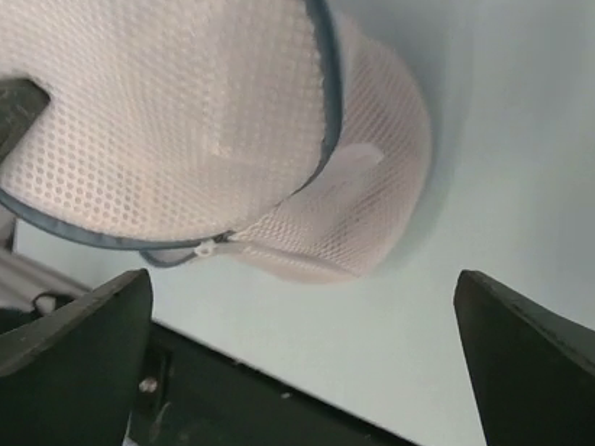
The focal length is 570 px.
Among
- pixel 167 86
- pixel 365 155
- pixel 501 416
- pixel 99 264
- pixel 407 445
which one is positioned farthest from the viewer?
pixel 99 264

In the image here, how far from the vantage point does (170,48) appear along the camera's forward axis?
186 millimetres

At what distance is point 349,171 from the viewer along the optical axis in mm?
295

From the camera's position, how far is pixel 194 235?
227mm

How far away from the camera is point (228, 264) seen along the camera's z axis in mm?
462

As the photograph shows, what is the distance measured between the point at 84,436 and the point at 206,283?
1.237 feet

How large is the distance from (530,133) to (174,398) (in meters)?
0.370

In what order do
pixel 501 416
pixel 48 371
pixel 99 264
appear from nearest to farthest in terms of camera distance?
1. pixel 48 371
2. pixel 501 416
3. pixel 99 264

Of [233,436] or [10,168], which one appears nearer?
[10,168]

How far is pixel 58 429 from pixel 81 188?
0.138 metres

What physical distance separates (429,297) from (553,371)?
263 mm

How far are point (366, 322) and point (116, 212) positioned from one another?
209 mm

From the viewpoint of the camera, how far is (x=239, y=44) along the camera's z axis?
0.603 ft

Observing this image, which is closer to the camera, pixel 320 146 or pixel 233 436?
pixel 320 146

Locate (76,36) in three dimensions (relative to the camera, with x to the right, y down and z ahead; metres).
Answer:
(-0.074, -0.062, 0.188)

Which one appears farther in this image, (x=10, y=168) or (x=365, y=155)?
(x=365, y=155)

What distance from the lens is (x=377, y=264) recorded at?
0.339m

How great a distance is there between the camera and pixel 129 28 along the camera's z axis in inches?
7.24

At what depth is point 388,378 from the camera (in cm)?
37.0

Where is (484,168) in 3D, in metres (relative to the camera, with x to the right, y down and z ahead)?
(0.108, -0.031, 0.325)

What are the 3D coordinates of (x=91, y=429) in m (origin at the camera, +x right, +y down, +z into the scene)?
(-0.039, 0.039, 0.108)

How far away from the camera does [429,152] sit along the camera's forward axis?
13.21 inches

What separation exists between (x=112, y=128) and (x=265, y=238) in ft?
0.357
